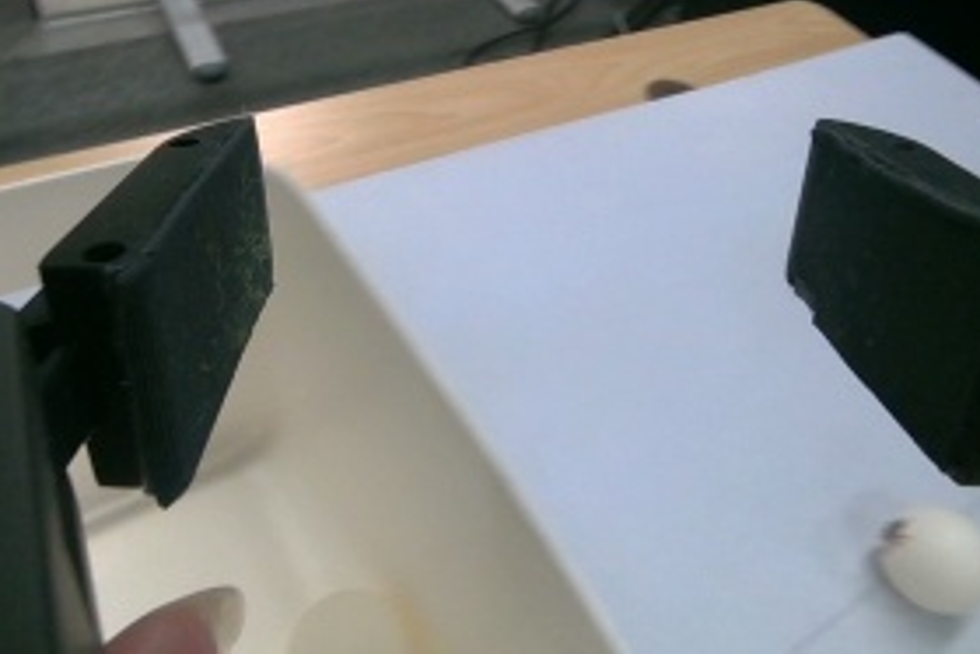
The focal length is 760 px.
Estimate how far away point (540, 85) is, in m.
0.57
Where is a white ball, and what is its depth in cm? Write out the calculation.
Position in the image: (939, 561)
Opposite edges: (903, 595), (973, 526)
Span in the image = √((973 − 903)² + (595 − 526)²) = 98 px
Real span ≈ 3.8 cm
Distance from the camera = focal length × real span / span in the image = 760 × 3.8 / 98 = 29.5 cm
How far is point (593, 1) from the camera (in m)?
2.08
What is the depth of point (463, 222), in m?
0.42
